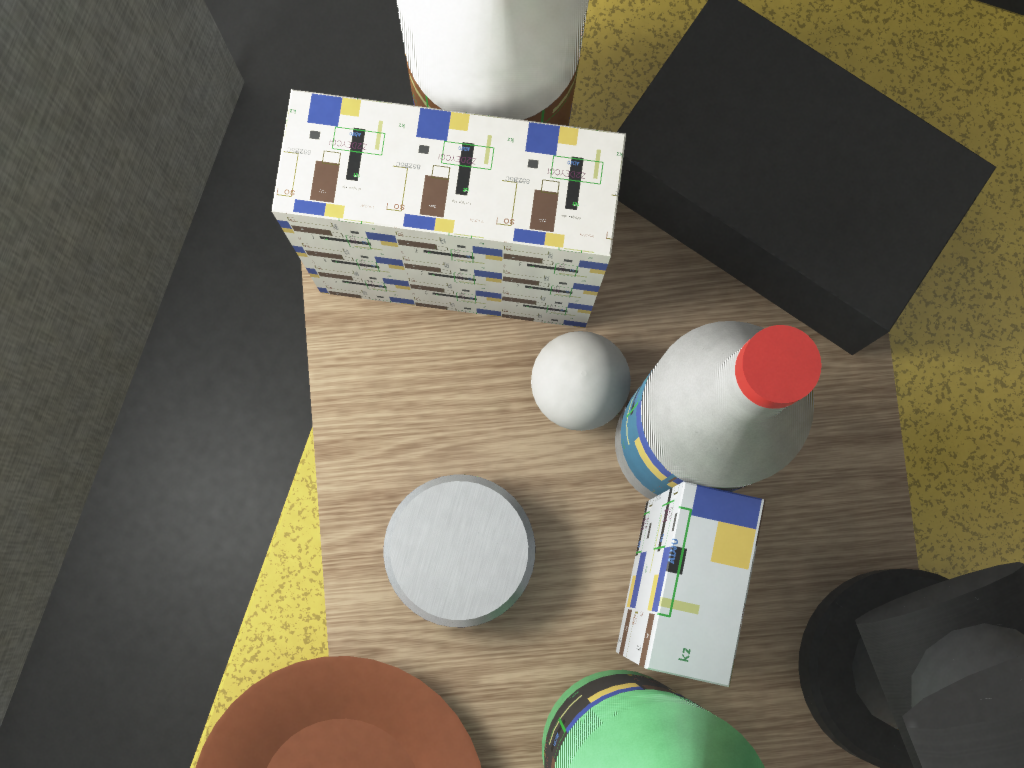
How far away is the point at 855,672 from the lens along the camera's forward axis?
2.553ft

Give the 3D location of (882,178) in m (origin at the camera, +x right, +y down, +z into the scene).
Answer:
(0.202, -0.112, 0.775)

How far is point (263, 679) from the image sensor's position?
0.795 metres

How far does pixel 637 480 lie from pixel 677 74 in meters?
0.226

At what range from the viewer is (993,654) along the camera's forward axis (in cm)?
54.9

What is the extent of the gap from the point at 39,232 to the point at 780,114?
668 millimetres

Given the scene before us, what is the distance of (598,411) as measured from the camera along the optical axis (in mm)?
791

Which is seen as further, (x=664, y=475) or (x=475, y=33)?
(x=664, y=475)

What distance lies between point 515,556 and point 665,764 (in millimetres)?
255

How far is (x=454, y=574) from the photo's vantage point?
0.789 meters

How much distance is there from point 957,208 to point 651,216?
174 mm

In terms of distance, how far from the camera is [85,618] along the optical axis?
4.999 feet

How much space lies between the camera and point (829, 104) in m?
0.781

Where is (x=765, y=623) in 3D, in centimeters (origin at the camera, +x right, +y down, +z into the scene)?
(14.7, 13.8, 82.2)

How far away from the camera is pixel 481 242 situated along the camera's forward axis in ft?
2.182

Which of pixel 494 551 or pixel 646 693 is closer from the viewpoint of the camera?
pixel 646 693

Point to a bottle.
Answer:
(720, 409)
